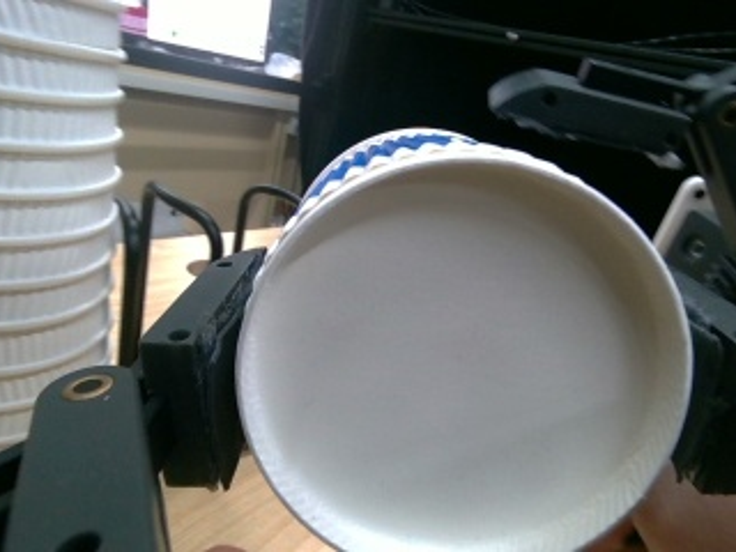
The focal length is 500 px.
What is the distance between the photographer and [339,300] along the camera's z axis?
78 millimetres

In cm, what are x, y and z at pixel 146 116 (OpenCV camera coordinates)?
(-67.0, -48.4, 152.6)

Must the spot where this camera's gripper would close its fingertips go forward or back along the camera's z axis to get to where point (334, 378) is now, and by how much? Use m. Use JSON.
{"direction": "back", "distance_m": 0.033}

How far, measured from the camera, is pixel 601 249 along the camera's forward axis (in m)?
0.07

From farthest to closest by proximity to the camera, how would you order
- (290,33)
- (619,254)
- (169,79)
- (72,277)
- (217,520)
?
(290,33)
(169,79)
(217,520)
(72,277)
(619,254)

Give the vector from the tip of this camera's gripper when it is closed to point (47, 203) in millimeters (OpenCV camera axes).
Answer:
(-120, -32, 55)

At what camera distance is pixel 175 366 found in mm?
73

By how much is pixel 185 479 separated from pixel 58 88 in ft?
0.45

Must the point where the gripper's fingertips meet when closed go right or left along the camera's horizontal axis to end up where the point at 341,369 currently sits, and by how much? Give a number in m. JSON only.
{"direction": "left", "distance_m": 0.017}

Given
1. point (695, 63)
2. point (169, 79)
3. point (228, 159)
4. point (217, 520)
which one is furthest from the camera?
point (228, 159)

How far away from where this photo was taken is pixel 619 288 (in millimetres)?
76

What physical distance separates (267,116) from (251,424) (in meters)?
1.90

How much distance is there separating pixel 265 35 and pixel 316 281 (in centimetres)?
223.9

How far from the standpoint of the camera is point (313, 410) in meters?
0.08

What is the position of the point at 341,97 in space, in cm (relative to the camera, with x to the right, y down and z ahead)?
(-7.9, -54.2, 152.2)

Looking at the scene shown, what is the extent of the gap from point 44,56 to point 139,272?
3.40 inches

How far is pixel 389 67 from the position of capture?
1.50m

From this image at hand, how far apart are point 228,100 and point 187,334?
68.44 inches

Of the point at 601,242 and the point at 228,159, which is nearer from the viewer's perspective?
the point at 601,242

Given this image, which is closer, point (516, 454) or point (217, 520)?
point (516, 454)

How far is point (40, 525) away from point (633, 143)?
124 mm

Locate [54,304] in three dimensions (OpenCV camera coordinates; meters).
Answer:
(-0.114, 0.010, 0.184)

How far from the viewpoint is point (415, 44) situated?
143.4 centimetres

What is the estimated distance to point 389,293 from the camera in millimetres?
78

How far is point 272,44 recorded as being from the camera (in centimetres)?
207.4

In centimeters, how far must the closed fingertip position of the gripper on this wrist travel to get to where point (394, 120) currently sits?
149.9

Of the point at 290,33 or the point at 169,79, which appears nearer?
the point at 169,79
